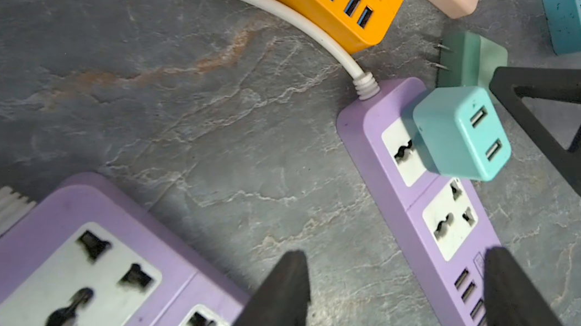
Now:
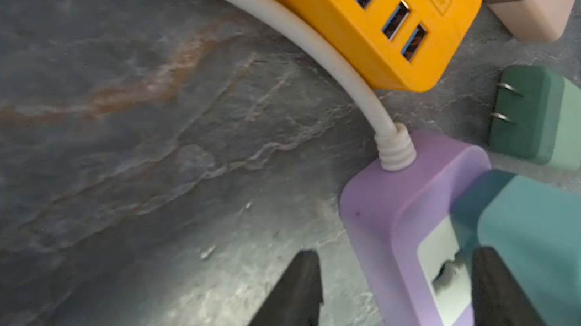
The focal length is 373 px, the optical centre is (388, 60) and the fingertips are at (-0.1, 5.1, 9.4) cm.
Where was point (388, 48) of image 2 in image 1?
[349, 20]
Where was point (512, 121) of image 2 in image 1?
[448, 68]
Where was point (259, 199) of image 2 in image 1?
[287, 120]
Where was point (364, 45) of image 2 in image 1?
[335, 21]
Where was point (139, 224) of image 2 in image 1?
[224, 131]
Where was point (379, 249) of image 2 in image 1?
[360, 140]
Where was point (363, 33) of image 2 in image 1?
[334, 13]
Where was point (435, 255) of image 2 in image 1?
[394, 140]
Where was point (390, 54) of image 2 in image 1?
[351, 24]
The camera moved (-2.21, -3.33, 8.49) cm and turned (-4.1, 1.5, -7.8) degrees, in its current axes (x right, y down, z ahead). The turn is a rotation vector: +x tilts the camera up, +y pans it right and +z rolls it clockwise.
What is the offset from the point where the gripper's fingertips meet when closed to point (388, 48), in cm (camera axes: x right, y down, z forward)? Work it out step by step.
Match in image 1: (349, 20)
Lens distortion: small
With the camera's turn undone = (349, 20) rotated by (4.1, -1.5, 7.8) degrees = (346, -13)
Parallax in y = -13 - 48 = -61 px
Pixels from centre = -13 - 60 = -73 px
Depth = (focal length * move down - pixels from centre * move ahead) / parallax = (373 * (-3.33) - (-73) * 8.49) / (-61) = (-1242.09 - (-619.77)) / (-61) = -622.32 / (-61) = 10.2 cm
Right of the camera = (x - centre x) * depth / focal length = (388 - 388) * 10.2 / 373 = 0.0 cm
Down from the camera = (y - centre y) * depth / focal length = (48 - 60) * 10.2 / 373 = -0.3 cm
From the fingertips = (right, down, depth) - fingertips = (0.0, -0.3, 10.2) - (-0.1, 5.1, 9.4) = (0.1, -5.4, 0.8) cm
Between the fingers? no
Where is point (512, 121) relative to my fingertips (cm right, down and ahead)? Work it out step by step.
Match in image 1: (448, 68)
Lens distortion: small
With the camera's turn undone = (448, 68) rotated by (4.1, -1.5, 7.8) degrees = (438, 49)
Parallax in x = 438 - 512 = -74 px
Pixels from centre = 438 - 388 = 50 px
Depth = (focal length * move right - pixels from centre * move ahead) / parallax = (373 * (-2.21) - 50 * 8.49) / (-74) = (-824.33 - 424.5) / (-74) = -1248.83 / (-74) = 16.9 cm
Right of the camera ≈ 5.6 cm
Down from the camera ≈ 2.6 cm
From the fingertips = (right, down, depth) - fingertips = (5.6, 2.6, 16.9) - (-0.1, 5.1, 9.4) = (5.7, -2.5, 7.5) cm
Between the fingers? no
